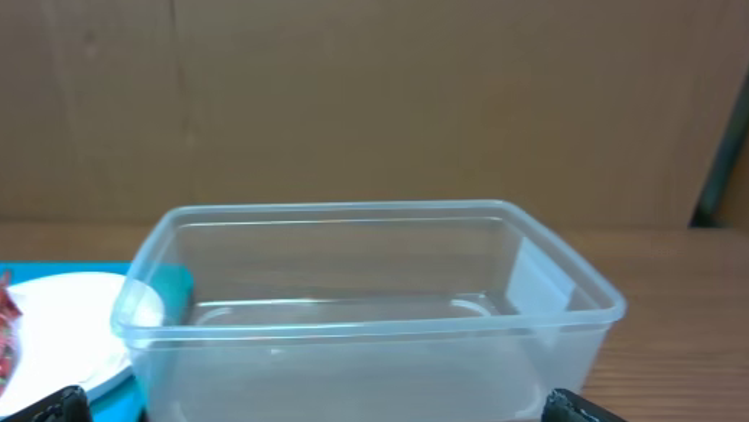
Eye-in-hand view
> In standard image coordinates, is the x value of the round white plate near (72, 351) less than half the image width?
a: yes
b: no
a
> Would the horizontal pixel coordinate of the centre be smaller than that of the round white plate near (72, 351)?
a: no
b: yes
a
